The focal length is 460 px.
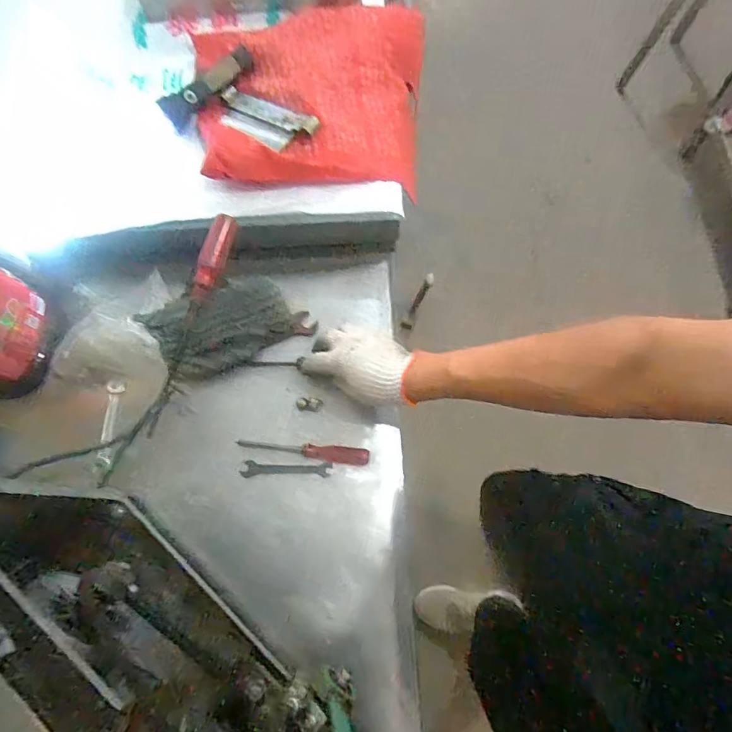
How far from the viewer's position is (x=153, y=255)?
657 mm

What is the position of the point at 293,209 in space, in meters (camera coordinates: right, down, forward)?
(-0.101, -0.216, 0.638)

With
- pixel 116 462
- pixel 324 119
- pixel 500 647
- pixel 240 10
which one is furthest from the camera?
pixel 240 10

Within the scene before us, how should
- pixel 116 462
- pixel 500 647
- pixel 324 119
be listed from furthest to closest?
1. pixel 324 119
2. pixel 116 462
3. pixel 500 647

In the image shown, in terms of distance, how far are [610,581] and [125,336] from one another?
628 mm

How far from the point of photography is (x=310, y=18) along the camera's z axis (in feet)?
2.28

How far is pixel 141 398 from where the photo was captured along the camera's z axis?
60.3 cm

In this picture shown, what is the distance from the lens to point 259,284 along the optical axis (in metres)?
0.64

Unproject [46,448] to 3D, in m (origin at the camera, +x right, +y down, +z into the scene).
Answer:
(-0.402, 0.104, 0.581)

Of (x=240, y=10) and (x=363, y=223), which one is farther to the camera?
(x=240, y=10)

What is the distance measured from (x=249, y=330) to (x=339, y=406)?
0.528ft

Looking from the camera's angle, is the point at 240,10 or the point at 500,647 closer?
the point at 500,647

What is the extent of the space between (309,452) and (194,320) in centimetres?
23.0

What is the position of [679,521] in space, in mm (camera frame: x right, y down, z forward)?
(321, 160, 474)

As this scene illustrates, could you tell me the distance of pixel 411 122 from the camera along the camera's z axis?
0.70 meters

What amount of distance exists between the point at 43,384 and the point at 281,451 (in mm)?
319

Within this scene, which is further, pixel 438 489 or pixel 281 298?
pixel 438 489

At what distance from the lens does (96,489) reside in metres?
0.56

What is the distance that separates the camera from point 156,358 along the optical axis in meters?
0.60

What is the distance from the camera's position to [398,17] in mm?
721

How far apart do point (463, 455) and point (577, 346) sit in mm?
539

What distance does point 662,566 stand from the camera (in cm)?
45.4

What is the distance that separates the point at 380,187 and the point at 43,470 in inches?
21.94
